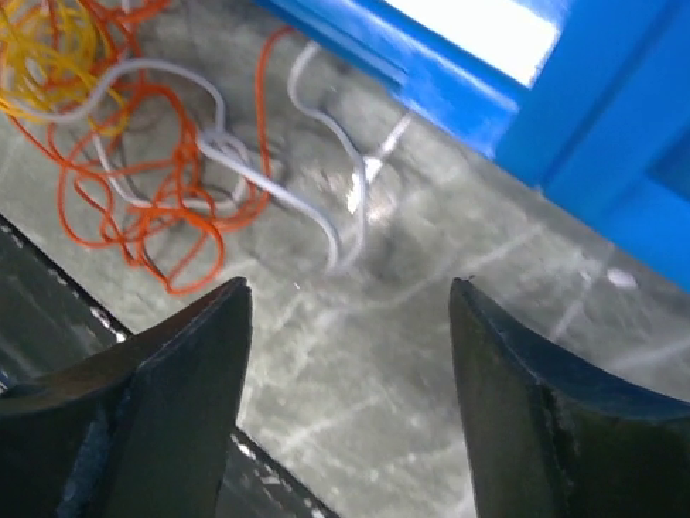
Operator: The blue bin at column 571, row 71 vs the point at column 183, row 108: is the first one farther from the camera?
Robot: No.
